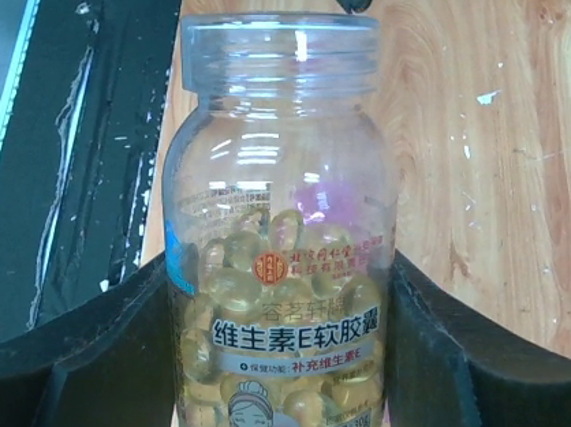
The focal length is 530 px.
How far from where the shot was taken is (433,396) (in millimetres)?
82

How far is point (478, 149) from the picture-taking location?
1.120 feet

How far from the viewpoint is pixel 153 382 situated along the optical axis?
111 millimetres

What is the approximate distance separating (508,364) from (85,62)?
0.402 meters

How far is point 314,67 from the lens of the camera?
88mm

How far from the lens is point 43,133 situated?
389 mm

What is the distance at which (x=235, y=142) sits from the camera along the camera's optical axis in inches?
3.62

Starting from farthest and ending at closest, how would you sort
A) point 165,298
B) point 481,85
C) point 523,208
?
point 481,85
point 523,208
point 165,298

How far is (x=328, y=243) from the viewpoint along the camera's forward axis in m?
0.094

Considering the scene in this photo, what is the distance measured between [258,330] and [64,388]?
1.40 inches

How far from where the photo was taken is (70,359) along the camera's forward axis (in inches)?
2.98

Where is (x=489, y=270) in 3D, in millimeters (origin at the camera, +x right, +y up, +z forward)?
(124, -35, 319)

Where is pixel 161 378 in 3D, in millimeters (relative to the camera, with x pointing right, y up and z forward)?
(-27, -36, 118)

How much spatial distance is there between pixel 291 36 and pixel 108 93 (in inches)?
13.33

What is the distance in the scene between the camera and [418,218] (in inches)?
13.15

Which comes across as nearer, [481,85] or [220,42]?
[220,42]

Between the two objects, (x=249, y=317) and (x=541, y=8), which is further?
(x=541, y=8)

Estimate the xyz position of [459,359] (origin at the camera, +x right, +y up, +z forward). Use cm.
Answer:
(2.4, -2.0, 7.3)

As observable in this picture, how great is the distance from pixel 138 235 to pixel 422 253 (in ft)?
0.608

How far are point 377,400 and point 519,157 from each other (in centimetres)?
27.0

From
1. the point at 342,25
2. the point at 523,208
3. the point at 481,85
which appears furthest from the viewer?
the point at 481,85

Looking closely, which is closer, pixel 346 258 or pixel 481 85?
pixel 346 258

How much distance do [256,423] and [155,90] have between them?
32.6 cm
